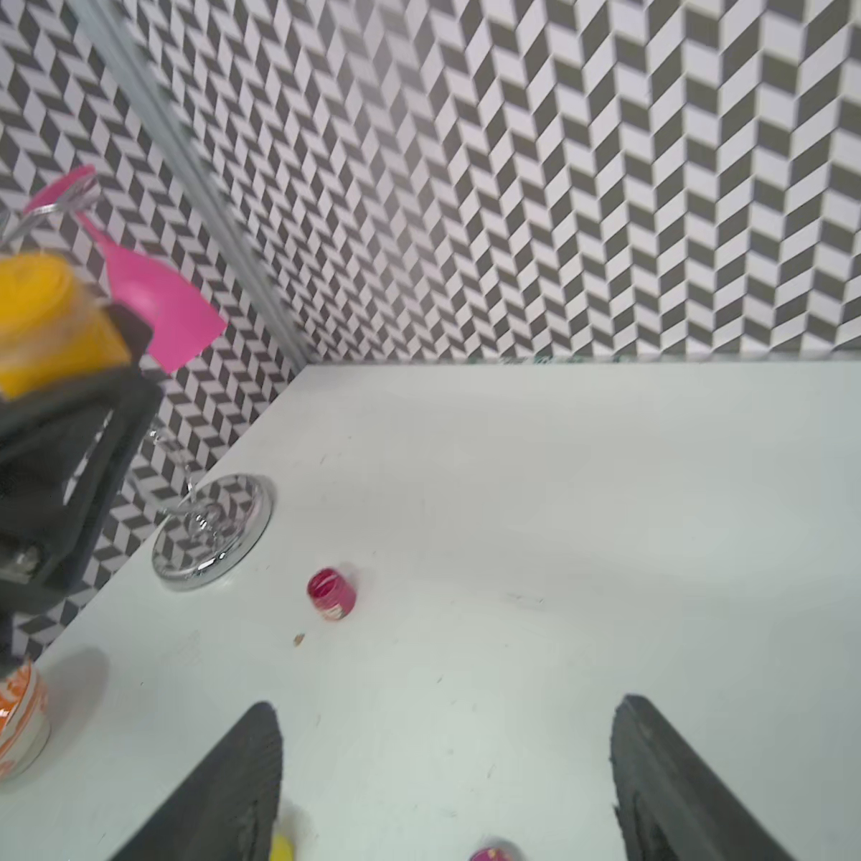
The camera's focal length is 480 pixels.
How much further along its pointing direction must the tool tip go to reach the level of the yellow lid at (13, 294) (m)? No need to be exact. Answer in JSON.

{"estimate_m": 0.07}

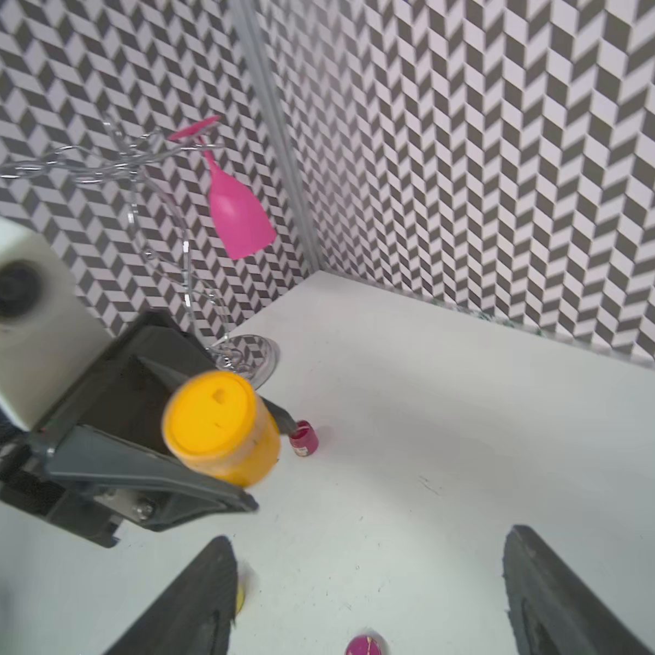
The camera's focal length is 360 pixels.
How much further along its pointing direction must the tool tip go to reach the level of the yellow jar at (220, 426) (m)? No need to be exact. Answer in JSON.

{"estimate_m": 0.04}

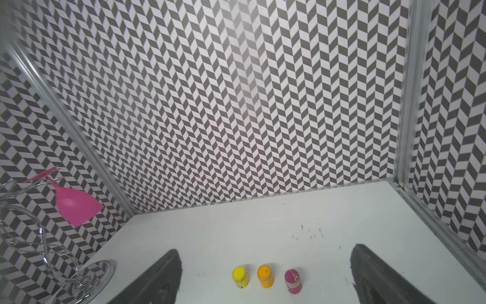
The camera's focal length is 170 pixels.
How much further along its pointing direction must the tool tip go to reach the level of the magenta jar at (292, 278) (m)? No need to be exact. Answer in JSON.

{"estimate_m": 0.16}

